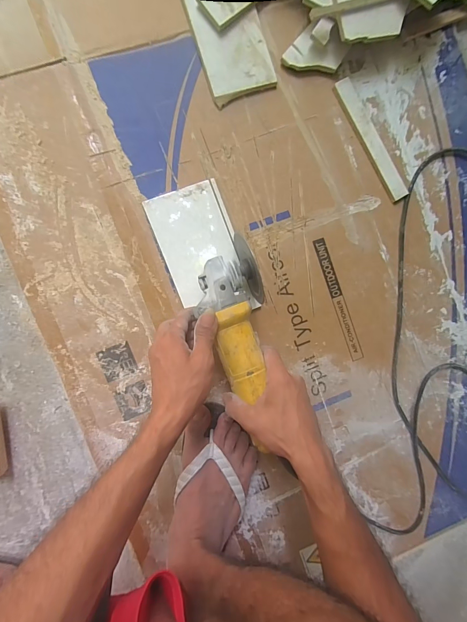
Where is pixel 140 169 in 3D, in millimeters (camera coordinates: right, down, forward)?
(-133, -203, 448)

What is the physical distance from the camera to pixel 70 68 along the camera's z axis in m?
0.43

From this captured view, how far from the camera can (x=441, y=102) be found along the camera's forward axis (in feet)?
1.62

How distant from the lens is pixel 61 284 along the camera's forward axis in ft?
1.45

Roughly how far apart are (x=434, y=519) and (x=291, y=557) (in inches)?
9.96

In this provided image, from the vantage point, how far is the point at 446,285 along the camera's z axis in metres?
0.51

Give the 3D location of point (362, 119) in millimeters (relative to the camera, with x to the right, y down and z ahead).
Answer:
(198, -294, 478)

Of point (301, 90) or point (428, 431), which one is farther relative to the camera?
point (428, 431)

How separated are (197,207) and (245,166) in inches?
3.82

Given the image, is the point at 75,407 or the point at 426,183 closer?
the point at 75,407

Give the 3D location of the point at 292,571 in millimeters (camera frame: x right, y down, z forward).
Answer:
(93, 408, 489)

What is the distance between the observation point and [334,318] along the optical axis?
0.49 metres

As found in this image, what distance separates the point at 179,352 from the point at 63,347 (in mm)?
204

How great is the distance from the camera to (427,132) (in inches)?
19.53

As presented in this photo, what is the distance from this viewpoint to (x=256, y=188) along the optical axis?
47.0cm

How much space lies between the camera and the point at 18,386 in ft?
1.48

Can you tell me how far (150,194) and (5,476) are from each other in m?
0.46

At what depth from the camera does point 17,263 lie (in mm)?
431

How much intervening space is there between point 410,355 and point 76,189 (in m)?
0.57

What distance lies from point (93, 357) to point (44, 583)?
25.9 centimetres
